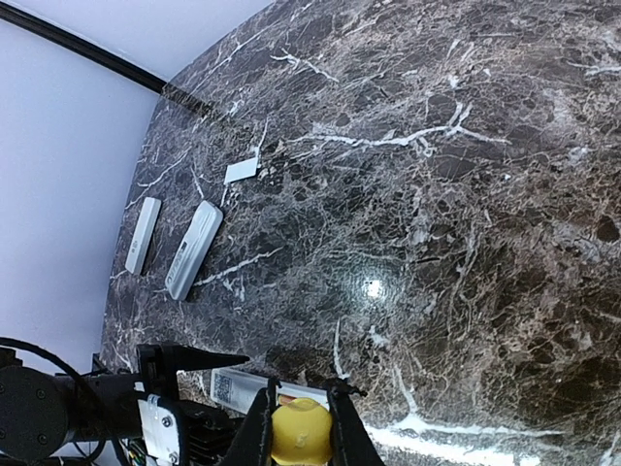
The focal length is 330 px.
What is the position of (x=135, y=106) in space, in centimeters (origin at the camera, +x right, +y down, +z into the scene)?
(-44.5, -34.1, 77.1)

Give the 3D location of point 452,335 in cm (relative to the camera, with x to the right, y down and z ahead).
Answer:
(9.9, 6.7, 19.6)

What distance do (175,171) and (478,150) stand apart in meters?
0.481

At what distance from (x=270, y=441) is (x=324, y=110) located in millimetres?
322

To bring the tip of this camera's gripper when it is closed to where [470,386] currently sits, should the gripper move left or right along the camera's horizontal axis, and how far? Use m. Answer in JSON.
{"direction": "right", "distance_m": 0.107}

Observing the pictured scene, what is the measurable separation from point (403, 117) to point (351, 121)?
5.5 cm

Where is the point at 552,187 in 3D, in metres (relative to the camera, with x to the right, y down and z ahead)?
(0.164, -0.030, 0.173)

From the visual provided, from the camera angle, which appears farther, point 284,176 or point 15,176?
point 15,176

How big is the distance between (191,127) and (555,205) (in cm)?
55.1

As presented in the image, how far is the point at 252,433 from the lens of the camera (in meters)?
0.068

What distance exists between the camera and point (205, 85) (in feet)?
1.885

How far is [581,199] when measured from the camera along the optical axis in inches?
6.20

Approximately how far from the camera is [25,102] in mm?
545

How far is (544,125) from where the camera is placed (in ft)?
0.599

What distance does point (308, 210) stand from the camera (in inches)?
12.24

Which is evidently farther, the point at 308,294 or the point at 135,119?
the point at 135,119

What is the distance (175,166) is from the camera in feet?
1.811

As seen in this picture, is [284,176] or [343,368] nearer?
[343,368]

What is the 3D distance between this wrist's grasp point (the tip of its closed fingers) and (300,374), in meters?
0.185

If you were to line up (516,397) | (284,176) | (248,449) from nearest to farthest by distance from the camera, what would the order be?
(248,449), (516,397), (284,176)

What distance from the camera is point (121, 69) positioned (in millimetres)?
719

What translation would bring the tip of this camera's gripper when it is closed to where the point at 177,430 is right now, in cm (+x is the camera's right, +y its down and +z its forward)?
(-7.3, 6.3, 6.9)

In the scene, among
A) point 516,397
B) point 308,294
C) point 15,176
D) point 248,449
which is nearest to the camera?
point 248,449

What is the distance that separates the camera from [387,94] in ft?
0.927

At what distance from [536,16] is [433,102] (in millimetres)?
132

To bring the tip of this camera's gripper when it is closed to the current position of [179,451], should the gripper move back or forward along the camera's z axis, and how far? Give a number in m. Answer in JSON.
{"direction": "forward", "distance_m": 0.067}

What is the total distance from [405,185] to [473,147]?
6.2cm
